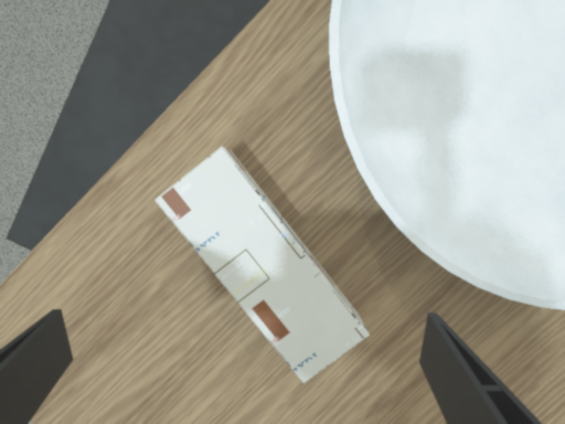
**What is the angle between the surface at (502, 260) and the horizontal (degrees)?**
37°

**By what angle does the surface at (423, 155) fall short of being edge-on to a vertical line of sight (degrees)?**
63°

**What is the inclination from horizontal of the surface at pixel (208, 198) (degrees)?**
0°

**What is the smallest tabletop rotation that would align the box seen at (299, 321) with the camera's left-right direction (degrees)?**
52°

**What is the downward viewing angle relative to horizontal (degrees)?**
84°

